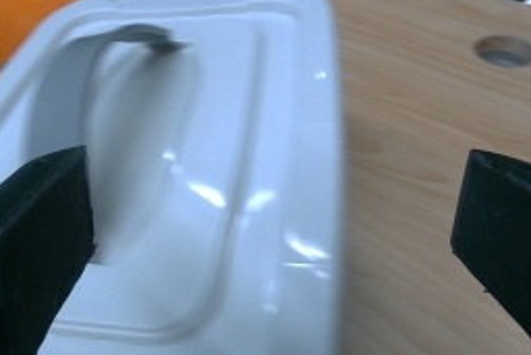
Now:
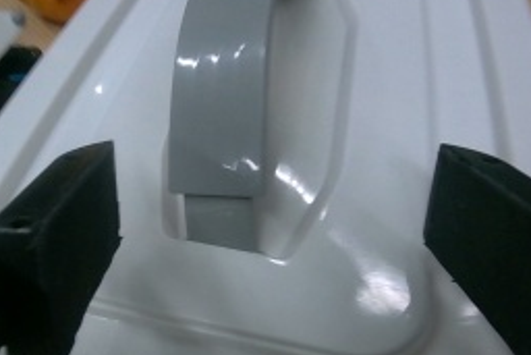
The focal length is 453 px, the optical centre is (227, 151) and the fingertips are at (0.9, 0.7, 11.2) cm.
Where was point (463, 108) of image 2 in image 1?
[276, 136]
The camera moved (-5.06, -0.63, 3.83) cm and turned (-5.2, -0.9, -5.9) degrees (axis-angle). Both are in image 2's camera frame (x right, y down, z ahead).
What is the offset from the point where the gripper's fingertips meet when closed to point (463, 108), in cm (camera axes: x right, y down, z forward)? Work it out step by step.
Match in image 1: (276, 136)
Lens distortion: small
With the camera's turn undone = (276, 136) rotated by (5.2, 0.9, 5.9) degrees = (287, 100)
Disparity in x = 287 - 463 = -176 px
Pixels from centre = 287 - 227 = 60 px
Depth = (focal length × move right - pixels from centre × move ahead) / disparity = (453 × (-5.06) - 60 × 3.83) / (-176) = (-2292.18 - 229.8) / (-176) = -2521.98 / (-176) = 14.3 cm
Right of the camera = (x - centre x) × depth / focal length = (463 - 227) × 14.3 / 453 = 7.4 cm
Down from the camera = (y - centre y) × depth / focal length = (108 - 151) × 14.3 / 453 = -1.4 cm
From the fingertips = (right, down, depth) - fingertips = (7.4, -1.4, 14.3) - (0.9, 0.7, 11.2) = (6.5, -2.1, 3.1) cm
Between the fingers? no
